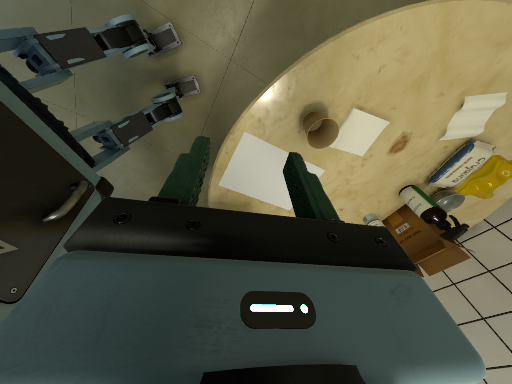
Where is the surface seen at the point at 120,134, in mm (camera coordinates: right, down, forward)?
(-404, -171, 541)

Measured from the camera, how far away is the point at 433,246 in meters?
0.607

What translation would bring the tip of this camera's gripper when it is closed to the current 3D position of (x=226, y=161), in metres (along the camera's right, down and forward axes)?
(-0.086, -0.064, 0.413)

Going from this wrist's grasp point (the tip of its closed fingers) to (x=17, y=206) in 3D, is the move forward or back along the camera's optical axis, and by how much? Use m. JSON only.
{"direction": "forward", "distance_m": 0.086}

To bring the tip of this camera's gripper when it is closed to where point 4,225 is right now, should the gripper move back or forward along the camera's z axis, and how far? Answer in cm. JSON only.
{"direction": "forward", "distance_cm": 6.6}

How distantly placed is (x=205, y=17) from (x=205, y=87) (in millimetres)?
307

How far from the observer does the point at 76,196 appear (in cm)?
29.0

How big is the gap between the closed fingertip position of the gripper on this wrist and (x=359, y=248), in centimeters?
10.7

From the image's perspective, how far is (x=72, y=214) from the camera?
0.304 meters

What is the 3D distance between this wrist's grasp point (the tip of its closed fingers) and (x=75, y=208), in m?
0.352

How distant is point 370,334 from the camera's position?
0.045 metres

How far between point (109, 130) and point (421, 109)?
0.867 m

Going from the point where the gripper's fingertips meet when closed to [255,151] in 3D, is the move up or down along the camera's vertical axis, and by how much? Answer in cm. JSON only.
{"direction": "up", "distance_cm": 9.2}

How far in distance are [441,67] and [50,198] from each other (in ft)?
2.715

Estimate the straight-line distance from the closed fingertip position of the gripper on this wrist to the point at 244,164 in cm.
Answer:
42.8

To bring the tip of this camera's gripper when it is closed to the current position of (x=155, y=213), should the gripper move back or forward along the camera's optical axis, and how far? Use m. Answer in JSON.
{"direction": "back", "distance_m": 0.090}

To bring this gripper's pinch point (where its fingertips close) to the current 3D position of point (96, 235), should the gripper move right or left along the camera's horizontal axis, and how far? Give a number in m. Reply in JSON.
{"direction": "left", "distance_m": 0.038}

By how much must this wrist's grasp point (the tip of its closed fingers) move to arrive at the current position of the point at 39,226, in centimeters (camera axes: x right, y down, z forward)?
(-29.2, 7.8, 10.0)

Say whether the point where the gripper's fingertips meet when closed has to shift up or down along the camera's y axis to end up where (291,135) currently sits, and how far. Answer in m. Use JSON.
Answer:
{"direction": "up", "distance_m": 0.131}

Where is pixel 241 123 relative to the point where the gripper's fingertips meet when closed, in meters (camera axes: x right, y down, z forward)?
(-0.033, -0.155, 0.340)
